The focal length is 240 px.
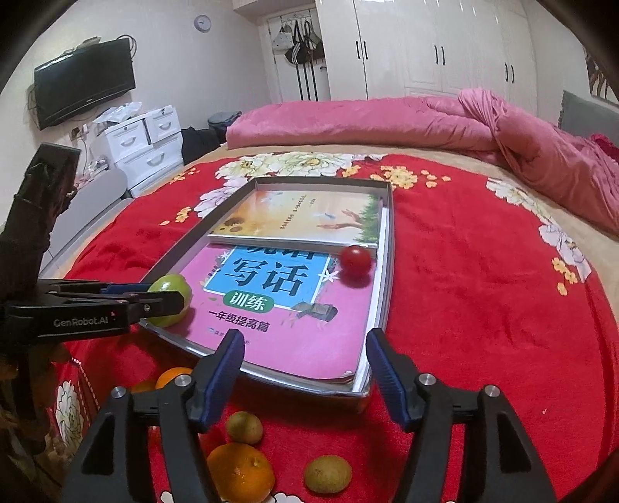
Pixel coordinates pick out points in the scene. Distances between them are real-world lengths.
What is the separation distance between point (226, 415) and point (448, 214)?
32.4 centimetres

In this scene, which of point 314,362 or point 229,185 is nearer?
point 314,362

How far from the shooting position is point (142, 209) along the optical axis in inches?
16.13

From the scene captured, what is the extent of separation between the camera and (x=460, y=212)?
10.45 inches

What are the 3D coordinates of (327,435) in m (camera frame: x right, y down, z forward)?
(0.013, 0.101, 0.121)

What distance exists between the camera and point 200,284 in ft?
0.758

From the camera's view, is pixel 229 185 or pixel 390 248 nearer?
pixel 390 248

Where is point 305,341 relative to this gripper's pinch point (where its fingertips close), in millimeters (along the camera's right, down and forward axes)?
(-2, 16, 42)

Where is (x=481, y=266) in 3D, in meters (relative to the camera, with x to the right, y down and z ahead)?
(0.178, -0.004, 0.196)

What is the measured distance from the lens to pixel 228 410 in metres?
0.139

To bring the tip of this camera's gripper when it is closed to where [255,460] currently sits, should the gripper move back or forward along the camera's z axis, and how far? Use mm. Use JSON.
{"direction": "back", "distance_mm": 29}

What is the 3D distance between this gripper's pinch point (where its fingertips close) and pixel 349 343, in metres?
0.050

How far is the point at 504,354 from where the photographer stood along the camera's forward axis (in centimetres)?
13.1

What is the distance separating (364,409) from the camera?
0.128m

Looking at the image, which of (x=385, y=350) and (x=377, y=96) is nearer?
(x=385, y=350)

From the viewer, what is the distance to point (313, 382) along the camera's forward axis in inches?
5.71

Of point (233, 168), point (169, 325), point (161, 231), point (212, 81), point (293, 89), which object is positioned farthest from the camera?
point (293, 89)

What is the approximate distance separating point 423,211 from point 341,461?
29.4 centimetres

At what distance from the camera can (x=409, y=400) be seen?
64 millimetres

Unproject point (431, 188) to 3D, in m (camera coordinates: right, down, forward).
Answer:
(0.196, -0.130, 0.322)

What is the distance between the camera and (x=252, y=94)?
2337 mm

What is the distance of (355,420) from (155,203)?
0.530 meters

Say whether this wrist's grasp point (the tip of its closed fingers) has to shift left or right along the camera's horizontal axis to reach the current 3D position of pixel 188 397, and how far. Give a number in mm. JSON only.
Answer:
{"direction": "left", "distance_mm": 40}

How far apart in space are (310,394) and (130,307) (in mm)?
120

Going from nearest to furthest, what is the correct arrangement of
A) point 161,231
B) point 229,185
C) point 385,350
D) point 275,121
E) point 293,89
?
point 385,350, point 161,231, point 229,185, point 275,121, point 293,89

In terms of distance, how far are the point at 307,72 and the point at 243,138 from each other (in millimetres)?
2737

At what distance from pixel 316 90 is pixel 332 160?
301.8cm
